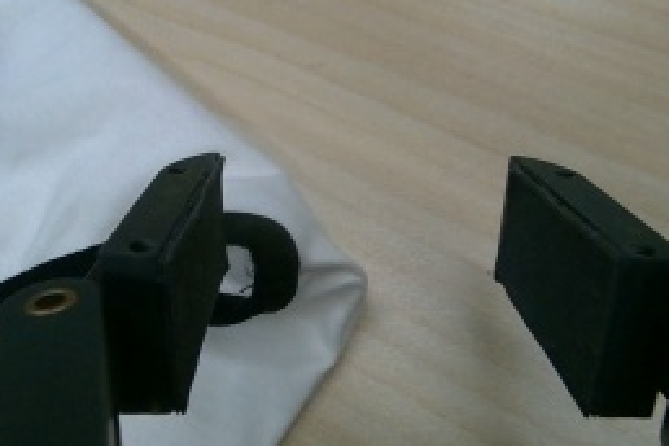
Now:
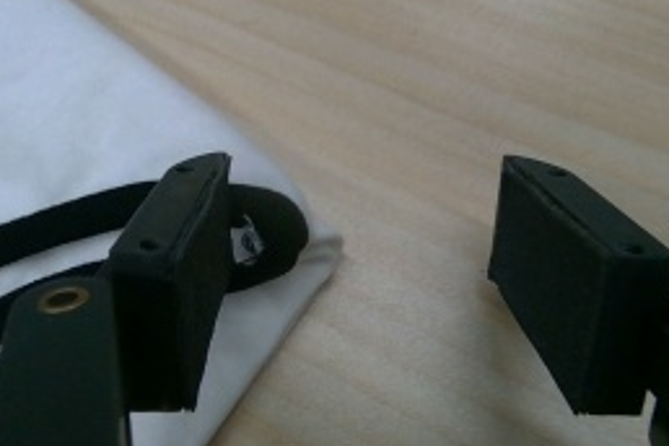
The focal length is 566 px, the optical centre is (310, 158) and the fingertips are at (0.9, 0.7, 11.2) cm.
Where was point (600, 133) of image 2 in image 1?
[640, 173]
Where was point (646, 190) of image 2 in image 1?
out of view
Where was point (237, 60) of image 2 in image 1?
[301, 102]
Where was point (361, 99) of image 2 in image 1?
[416, 141]
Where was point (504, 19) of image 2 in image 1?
[551, 64]
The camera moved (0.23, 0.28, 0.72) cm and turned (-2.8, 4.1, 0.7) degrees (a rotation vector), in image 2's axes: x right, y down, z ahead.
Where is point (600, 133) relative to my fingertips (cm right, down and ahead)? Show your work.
Match in image 1: (640, 173)
Lens distortion: small, but the shift is too small to rely on once the turn is undone
Depth ≈ 12.7 cm
Right of the camera = (x - centre x) · depth / focal length = (600 - 310) · 12.7 / 566 = 6.5 cm
Down from the camera = (y - centre y) · depth / focal length = (133 - 158) · 12.7 / 566 = -0.6 cm
Offset = (right, down, depth) - fingertips = (6.5, -0.6, 12.7) - (0.9, 0.7, 11.2) = (5.6, -1.3, 1.5) cm
Between the fingers? no
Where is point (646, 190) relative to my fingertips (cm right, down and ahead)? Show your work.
Match in image 1: out of view, so can't triangulate
Depth ≈ 12.0 cm
Right of the camera = (x - centre x) · depth / focal length = (646 - 310) · 12.0 / 566 = 7.1 cm
Down from the camera = (y - centre y) · depth / focal length = (190 - 158) · 12.0 / 566 = 0.7 cm
Offset = (right, down, depth) - fingertips = (7.1, 0.7, 12.0) - (0.9, 0.7, 11.2) = (6.2, 0.0, 0.8) cm
Between the fingers? no
